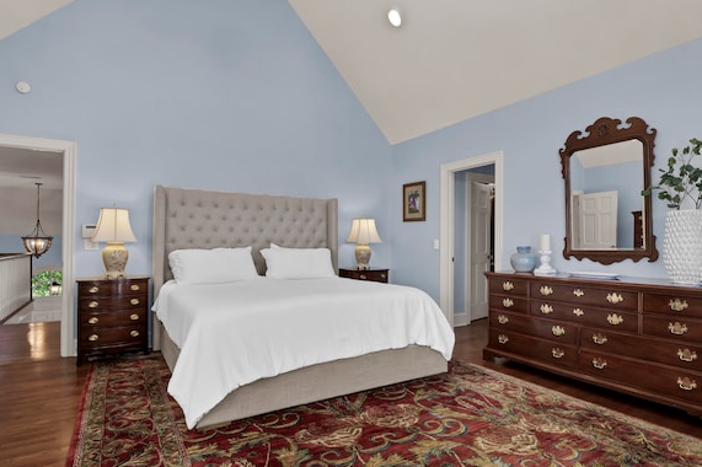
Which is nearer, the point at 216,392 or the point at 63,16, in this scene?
the point at 216,392

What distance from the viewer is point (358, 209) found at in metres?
5.73

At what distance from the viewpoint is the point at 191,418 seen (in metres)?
2.24

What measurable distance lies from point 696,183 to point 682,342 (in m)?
1.09

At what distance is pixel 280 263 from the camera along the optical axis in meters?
4.36

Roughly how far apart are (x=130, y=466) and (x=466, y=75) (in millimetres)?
4287

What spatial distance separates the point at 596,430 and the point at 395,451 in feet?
4.03

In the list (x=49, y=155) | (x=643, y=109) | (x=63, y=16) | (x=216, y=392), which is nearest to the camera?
(x=216, y=392)

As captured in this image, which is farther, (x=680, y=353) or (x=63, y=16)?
(x=63, y=16)

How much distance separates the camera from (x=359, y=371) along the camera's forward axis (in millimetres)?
2931

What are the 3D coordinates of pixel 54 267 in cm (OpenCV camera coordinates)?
(-723, 83, 1013)

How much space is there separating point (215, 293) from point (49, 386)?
4.60 feet

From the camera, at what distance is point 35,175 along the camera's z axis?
25.6 ft

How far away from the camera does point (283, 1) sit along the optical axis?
513 cm

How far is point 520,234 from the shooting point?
13.8 feet

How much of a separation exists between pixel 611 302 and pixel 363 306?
69.7 inches

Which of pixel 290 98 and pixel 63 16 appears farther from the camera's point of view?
pixel 290 98

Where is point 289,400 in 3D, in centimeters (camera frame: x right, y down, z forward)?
(-39, 106, 264)

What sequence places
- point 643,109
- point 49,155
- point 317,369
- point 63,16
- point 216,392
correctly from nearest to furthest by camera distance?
point 216,392 → point 317,369 → point 643,109 → point 63,16 → point 49,155

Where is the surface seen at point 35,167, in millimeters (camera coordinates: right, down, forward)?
(-5420, -1124, 7165)

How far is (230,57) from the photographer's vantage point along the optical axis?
479 centimetres

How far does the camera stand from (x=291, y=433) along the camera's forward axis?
7.71ft

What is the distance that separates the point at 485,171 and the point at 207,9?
4005 millimetres
